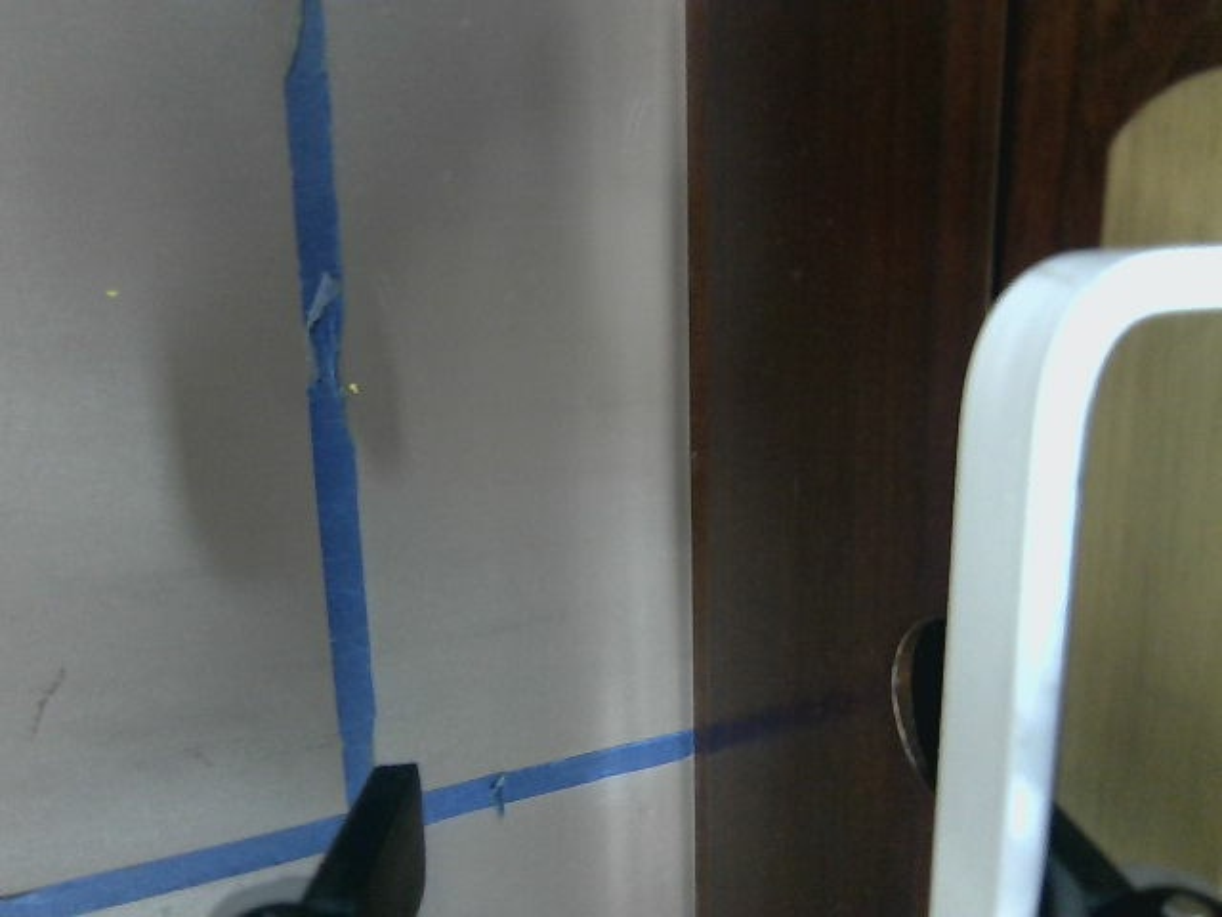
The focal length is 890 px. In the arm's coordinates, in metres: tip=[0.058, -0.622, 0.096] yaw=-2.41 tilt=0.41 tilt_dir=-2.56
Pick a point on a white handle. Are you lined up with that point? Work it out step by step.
White handle: pixel (1012, 574)
Spot straight below the gripper: (522, 609)
Offset right in the picture ≈ 0.017 m
Offset up in the picture ≈ 0.052 m
Picture right, in the arm's axes = (cos(yaw), sin(yaw)) = (cos(-2.41), sin(-2.41)) = (-0.744, -0.668)
Picture up, in the arm's axes = (-sin(yaw), cos(yaw)) = (0.668, -0.744)
Move = offset right × picture right + offset up × picture up = 0.017 × (-0.744, -0.668) + 0.052 × (0.668, -0.744) = (0.022, -0.050) m
New position = tip + move = (0.058, -0.622) + (0.022, -0.050) = (0.080, -0.672) m
Length of the move = √(0.022² + (-0.050)²) = 0.055 m
Lined up (within 0.02 m)? 0.055 ≥ 0.02, so no
